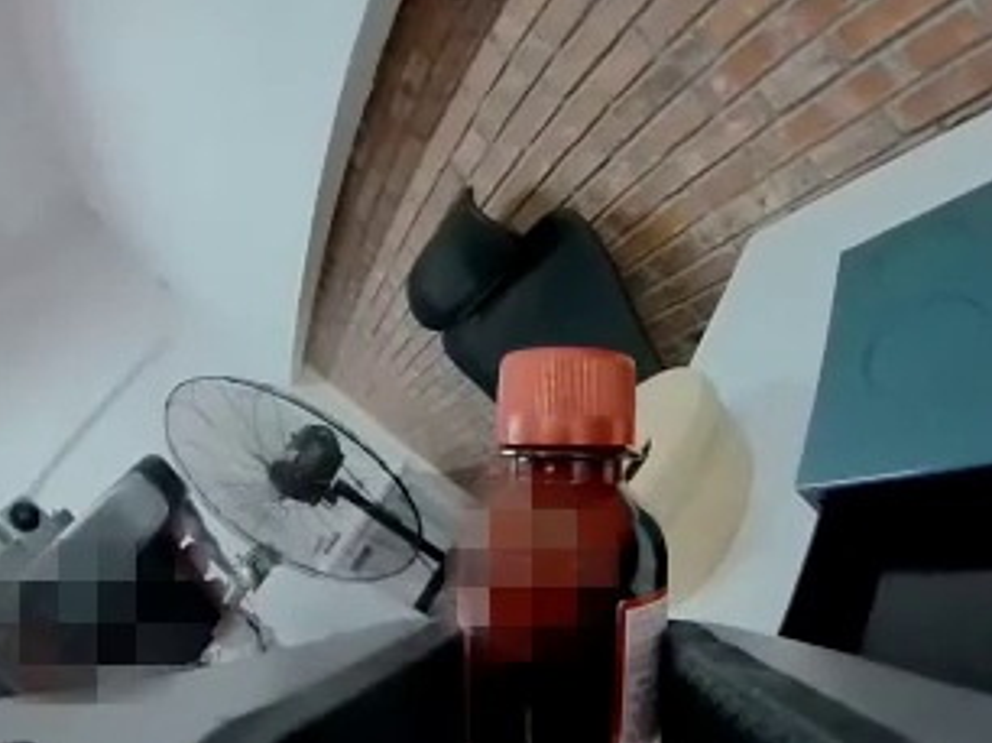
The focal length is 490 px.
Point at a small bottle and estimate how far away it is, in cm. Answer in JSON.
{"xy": [559, 611], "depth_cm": 8.7}
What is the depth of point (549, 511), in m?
0.093
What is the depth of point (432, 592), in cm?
280.9
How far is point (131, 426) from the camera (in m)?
2.204
